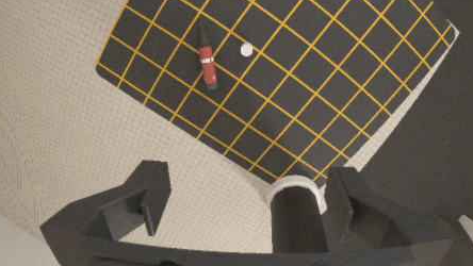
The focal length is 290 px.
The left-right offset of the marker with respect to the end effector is 58 millimetres to the left.
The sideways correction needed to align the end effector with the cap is 7 millimetres to the left.
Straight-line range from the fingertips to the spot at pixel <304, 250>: 257 millimetres.
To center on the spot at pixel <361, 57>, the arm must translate right.
